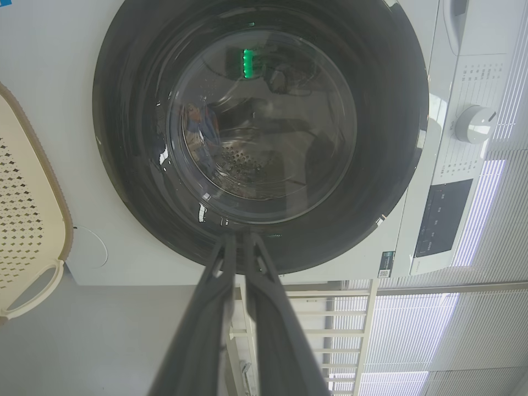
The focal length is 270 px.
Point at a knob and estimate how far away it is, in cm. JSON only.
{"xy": [475, 125], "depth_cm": 37.7}
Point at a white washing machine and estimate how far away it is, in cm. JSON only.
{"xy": [228, 114], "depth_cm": 41.4}
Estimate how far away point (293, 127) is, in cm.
42.1
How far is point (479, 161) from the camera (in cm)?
41.6
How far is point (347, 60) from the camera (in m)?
0.354
